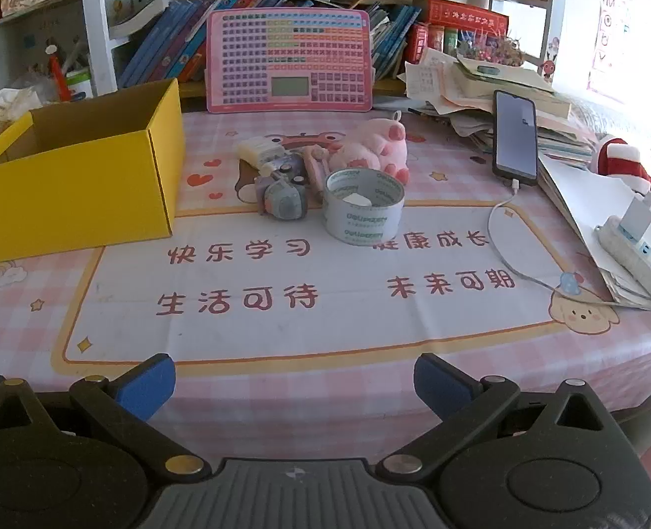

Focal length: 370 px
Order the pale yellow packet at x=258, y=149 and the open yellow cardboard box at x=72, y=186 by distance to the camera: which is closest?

the open yellow cardboard box

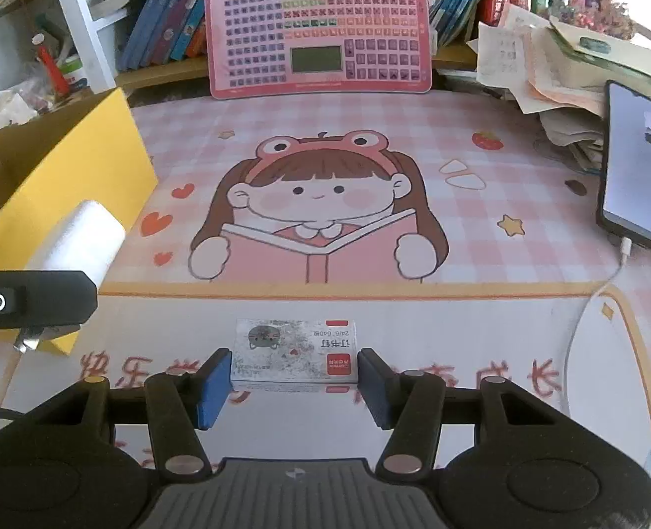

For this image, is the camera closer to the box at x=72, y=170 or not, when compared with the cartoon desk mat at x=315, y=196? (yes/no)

yes

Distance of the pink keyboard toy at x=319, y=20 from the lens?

17.0 inches

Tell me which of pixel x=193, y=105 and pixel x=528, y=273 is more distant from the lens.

pixel x=193, y=105

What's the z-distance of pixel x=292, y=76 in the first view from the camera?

25.2 inches

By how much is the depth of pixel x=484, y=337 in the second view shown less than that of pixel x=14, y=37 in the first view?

15.5 inches

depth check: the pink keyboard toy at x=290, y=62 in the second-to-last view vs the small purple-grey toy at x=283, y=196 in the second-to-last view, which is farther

the pink keyboard toy

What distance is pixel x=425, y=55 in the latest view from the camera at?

17.3 inches

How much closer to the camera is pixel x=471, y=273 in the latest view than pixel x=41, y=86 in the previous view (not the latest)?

11.9 inches

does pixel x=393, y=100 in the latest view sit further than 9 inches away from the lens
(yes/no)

yes

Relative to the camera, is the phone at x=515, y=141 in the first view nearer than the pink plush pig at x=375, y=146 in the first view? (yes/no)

no

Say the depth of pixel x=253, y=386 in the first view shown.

9.6 inches

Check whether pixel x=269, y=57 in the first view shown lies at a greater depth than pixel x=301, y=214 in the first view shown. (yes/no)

yes

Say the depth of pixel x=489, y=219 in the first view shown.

16.6 inches

